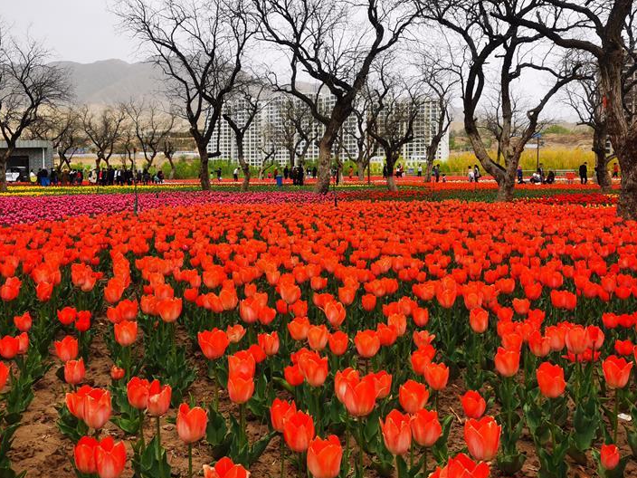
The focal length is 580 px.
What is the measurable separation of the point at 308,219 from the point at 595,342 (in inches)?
269

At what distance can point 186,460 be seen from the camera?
2.68 m

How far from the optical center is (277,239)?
669cm

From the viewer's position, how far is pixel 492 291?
359 cm

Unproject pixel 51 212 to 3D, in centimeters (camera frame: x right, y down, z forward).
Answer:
(-595, -59, 1322)

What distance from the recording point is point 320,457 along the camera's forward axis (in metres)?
1.55

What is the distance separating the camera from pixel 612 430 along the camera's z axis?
9.57 feet

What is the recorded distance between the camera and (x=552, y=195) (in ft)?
70.3

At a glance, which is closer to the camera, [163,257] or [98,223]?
[163,257]

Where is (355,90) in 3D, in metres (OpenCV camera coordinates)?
(1.36, -5.47, 21.50)

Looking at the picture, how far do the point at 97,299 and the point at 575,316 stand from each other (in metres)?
3.76

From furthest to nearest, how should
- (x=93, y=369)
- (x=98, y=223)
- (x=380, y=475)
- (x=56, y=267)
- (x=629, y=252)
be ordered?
(x=98, y=223) → (x=629, y=252) → (x=56, y=267) → (x=93, y=369) → (x=380, y=475)

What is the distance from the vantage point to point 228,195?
73.4 feet

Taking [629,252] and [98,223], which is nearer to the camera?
[629,252]

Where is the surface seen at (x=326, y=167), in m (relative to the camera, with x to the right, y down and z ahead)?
(0.30, -2.70, 22.26)

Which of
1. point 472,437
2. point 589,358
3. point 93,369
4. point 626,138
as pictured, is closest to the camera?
point 472,437

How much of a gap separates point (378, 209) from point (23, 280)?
789 cm

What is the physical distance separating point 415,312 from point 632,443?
1224 mm

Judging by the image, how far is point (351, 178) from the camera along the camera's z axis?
63970mm

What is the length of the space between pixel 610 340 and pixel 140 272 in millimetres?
4692

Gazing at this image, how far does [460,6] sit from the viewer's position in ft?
42.5

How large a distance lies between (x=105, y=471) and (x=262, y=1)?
22828 millimetres

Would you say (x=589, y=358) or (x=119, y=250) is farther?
(x=119, y=250)
